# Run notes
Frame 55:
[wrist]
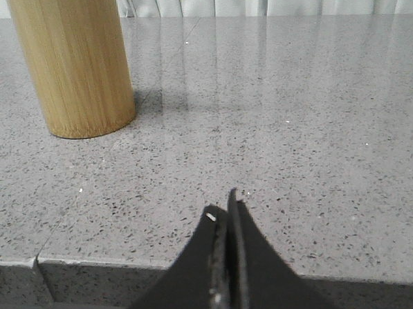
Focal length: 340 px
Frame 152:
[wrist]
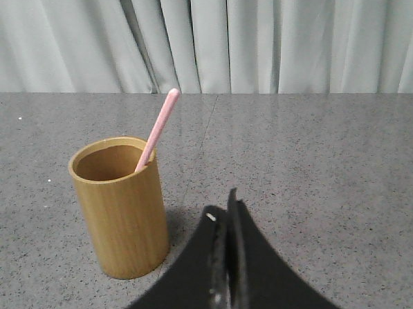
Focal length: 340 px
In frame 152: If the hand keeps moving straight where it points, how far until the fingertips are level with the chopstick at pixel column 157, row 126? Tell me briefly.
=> About 7.0 inches along the axis.
